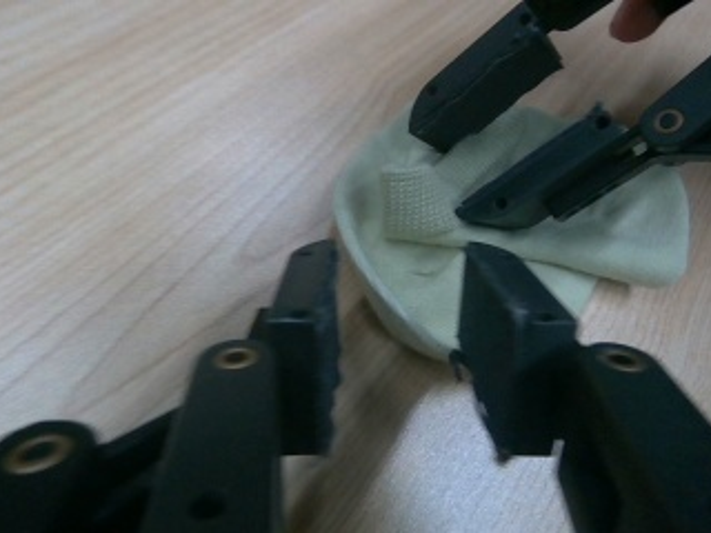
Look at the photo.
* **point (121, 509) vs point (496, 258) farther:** point (496, 258)
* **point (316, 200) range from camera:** 13.5 centimeters
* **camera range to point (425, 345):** 11.2 centimeters
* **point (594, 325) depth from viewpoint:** 13.4 centimeters
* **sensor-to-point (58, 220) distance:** 11.6 centimeters
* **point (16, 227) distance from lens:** 11.3 centimeters
